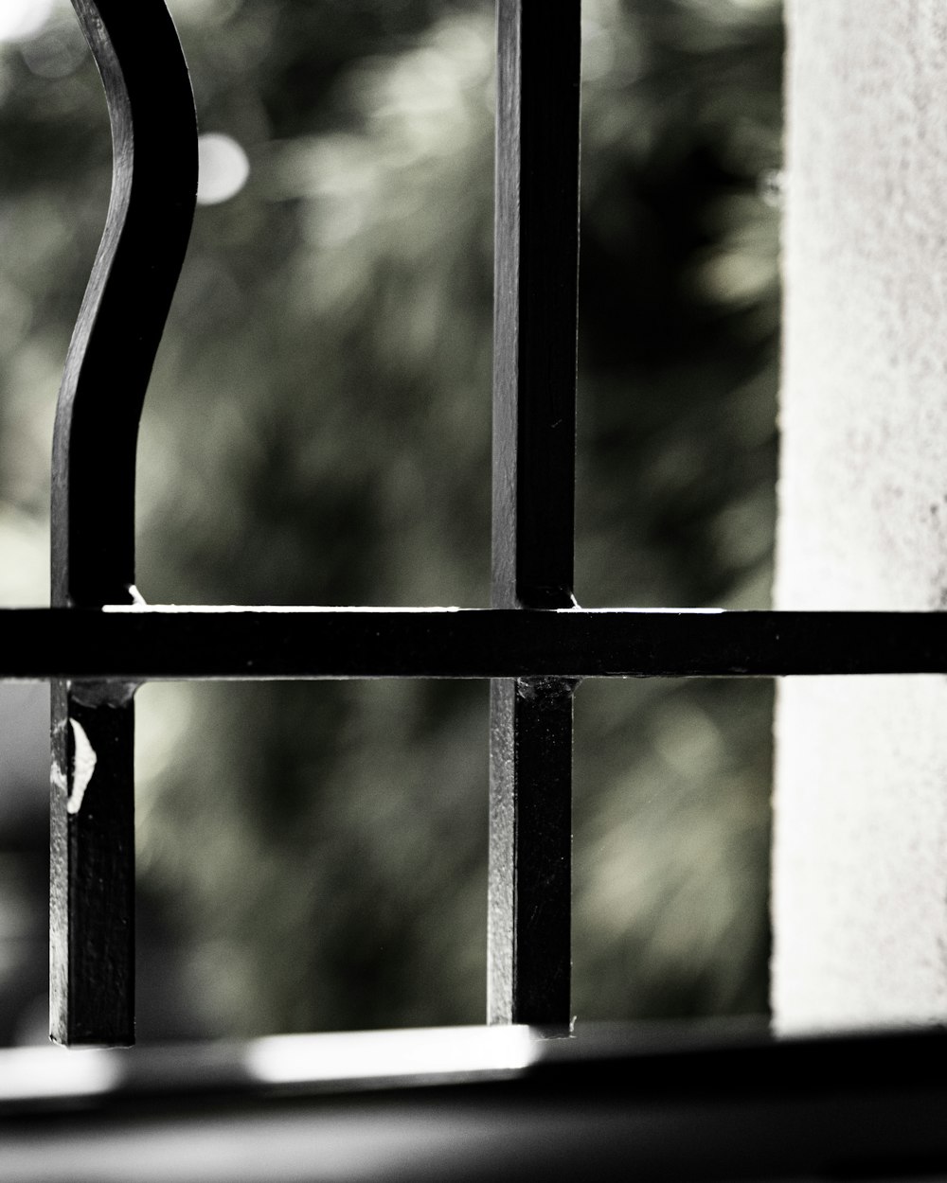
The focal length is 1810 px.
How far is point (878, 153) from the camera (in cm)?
48.7
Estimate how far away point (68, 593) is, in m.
0.382
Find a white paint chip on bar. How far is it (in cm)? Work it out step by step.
Position in the image: (80, 767)
Opposite edges: (77, 812), (80, 723)
Span in pixels = sqrt((80 - 77)^2 + (812 - 723)^2) = 89 px
Physical span ≈ 1.9 cm
Distance from the camera = focal length * physical span / span in pixels = 1810 * 1.9 / 89 = 38.6 cm
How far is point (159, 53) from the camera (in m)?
0.390
